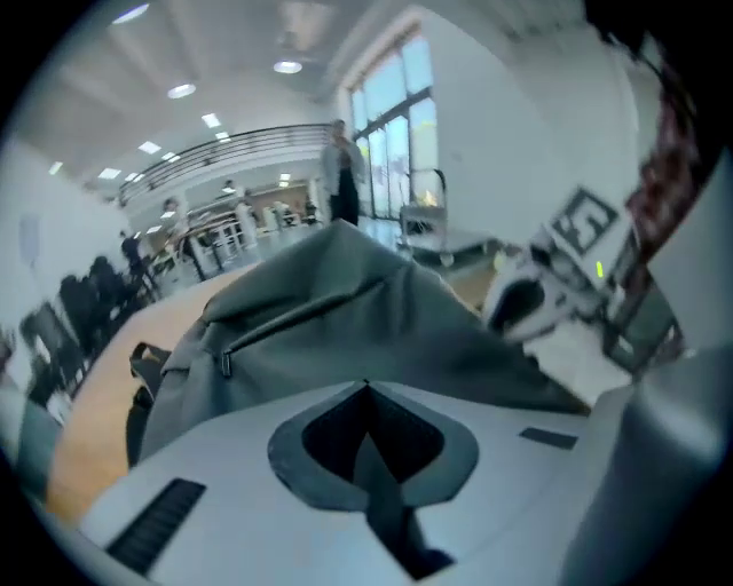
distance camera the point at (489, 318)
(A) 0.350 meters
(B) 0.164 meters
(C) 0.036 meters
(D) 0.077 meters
B
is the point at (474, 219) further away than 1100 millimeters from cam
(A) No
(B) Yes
B
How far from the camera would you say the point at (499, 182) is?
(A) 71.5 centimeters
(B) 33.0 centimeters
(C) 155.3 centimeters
C
